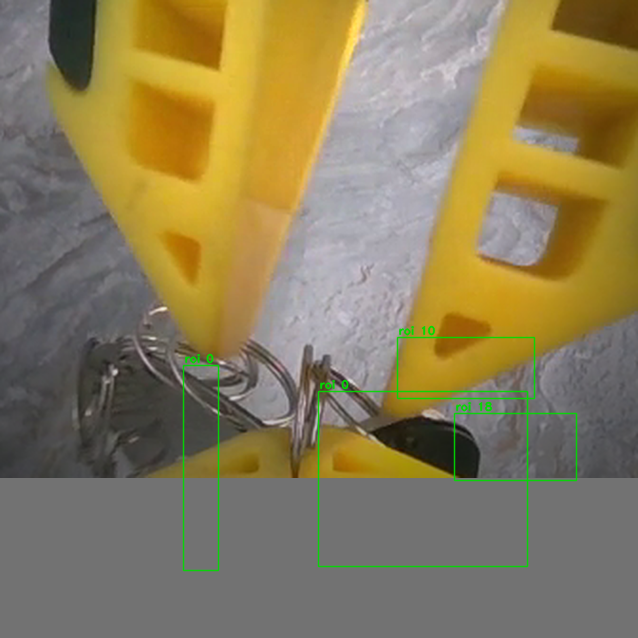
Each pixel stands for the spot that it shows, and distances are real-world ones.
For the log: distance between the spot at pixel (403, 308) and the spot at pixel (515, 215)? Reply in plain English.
Around 2.8 inches, point to point.
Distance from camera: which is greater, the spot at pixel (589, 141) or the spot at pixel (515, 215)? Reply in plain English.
The spot at pixel (515, 215), by depth.
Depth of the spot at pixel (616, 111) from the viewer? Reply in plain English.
Depth: 2.9 inches.
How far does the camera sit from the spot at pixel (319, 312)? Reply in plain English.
About 12.2 inches from the camera.
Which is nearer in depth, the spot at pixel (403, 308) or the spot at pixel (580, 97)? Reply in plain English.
I'd say the spot at pixel (580, 97).
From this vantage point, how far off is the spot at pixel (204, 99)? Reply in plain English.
Depth: 3.1 inches.
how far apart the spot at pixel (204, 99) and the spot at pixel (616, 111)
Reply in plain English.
My estimate is 1.7 inches.
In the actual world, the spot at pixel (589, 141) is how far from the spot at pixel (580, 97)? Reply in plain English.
roughly 0.3 inches
